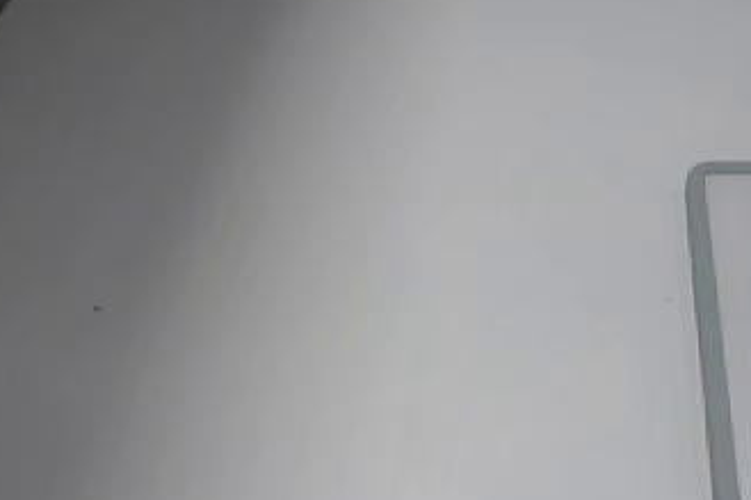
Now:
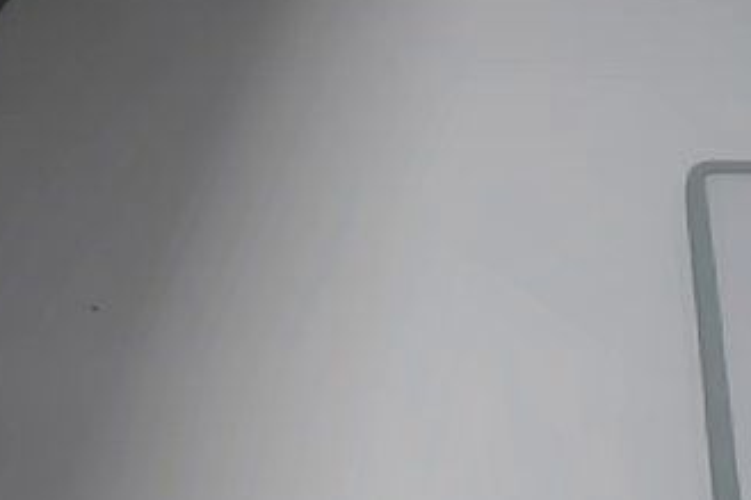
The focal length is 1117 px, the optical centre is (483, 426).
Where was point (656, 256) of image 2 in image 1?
[656, 257]
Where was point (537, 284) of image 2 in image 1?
[537, 284]
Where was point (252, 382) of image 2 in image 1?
[253, 382]
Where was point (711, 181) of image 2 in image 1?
[710, 182]
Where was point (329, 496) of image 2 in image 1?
[330, 496]
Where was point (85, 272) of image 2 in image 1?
[86, 272]
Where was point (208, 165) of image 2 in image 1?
[209, 165]
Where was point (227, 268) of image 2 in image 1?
[227, 268]
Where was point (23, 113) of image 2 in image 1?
[24, 113]
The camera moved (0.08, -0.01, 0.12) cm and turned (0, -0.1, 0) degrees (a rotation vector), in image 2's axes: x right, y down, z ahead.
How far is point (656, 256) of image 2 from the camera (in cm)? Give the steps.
In image 1: (656, 257)
Lens distortion: small
With the camera's turn undone = (656, 257) rotated by (0, 0.1, 0) degrees = (658, 257)
Parallax in x = 658 - 656 = 2 px, too small to triangulate
Depth by eye ≈ 49.4 cm
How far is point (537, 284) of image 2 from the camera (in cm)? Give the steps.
In image 1: (537, 284)
Lens distortion: small
With the camera's turn undone = (537, 284) rotated by (0, 0.1, 0) degrees = (539, 284)
Parallax in x = 539 - 537 = 2 px, too small to triangulate
Depth by eye ≈ 48.5 cm
